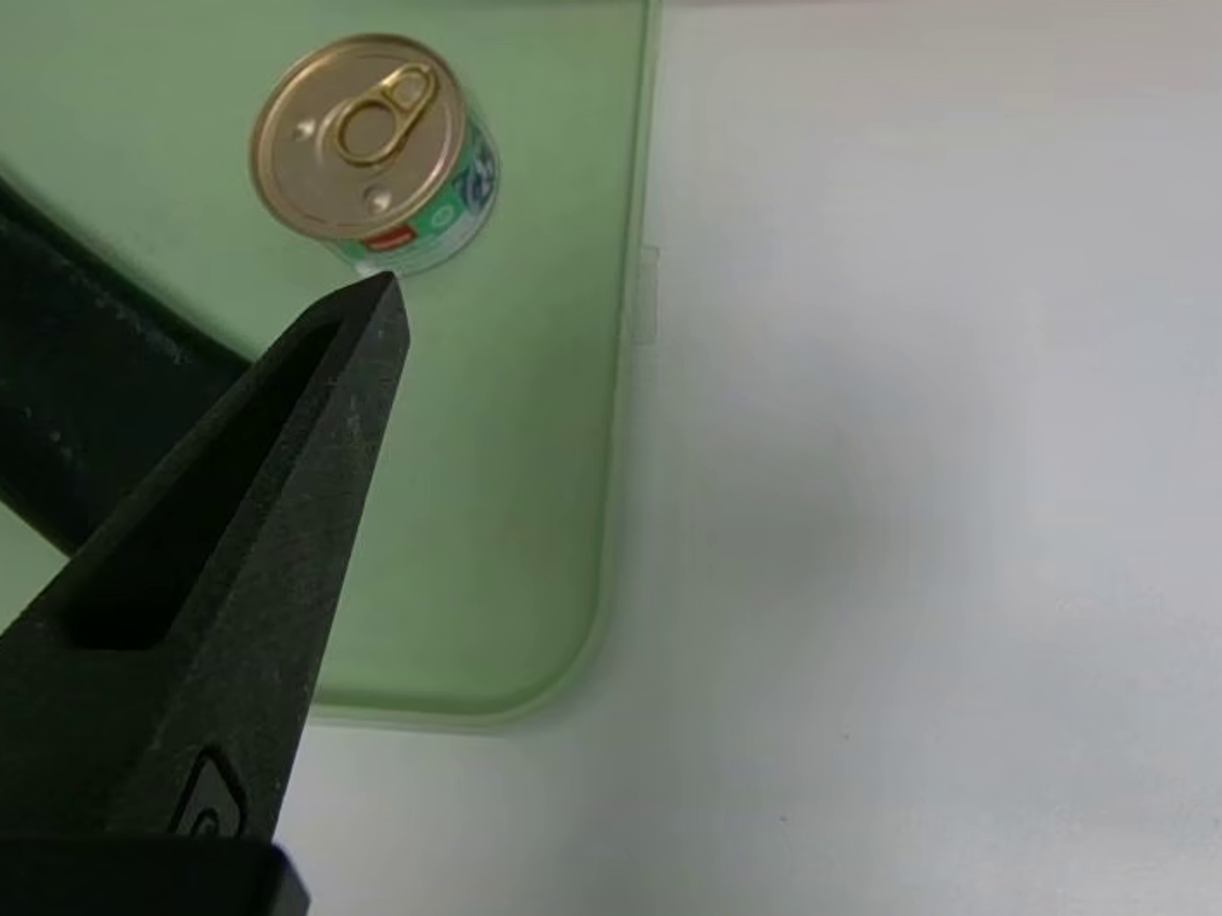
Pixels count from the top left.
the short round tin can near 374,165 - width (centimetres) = 7.2
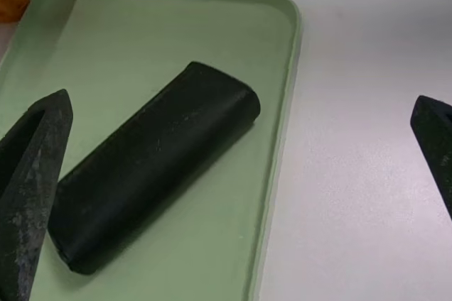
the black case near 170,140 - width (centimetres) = 6.5
